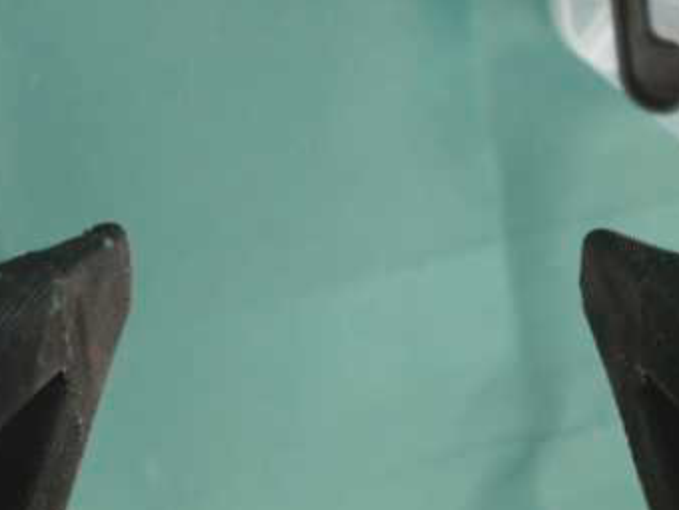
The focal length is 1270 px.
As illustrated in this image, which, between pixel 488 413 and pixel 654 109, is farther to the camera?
pixel 488 413

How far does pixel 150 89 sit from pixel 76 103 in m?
0.022

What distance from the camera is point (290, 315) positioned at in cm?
41.7

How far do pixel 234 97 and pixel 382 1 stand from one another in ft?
0.176

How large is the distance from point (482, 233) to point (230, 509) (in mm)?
129

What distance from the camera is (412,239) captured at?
413mm

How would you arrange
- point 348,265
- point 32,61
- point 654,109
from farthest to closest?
1. point 348,265
2. point 32,61
3. point 654,109

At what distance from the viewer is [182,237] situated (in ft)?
1.316

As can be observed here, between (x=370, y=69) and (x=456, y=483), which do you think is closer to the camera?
(x=370, y=69)

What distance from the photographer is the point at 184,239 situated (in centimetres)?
40.2

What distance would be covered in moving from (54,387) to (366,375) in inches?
11.43

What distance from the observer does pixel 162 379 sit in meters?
0.419

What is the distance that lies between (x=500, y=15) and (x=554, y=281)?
9.3 cm

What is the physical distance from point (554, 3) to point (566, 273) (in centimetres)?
9.2

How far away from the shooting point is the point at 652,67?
30.9cm

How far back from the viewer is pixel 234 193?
39.8cm

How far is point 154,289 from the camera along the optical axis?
1.333 ft

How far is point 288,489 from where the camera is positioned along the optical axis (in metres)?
0.442

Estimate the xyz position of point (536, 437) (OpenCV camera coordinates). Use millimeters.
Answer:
(69, 64, 449)

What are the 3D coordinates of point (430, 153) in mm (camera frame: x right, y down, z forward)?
(29, -32, 403)

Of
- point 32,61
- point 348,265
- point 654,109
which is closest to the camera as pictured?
point 654,109

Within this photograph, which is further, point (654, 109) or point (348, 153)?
point (348, 153)

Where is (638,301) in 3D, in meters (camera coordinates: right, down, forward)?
(0.033, 0.005, 0.141)
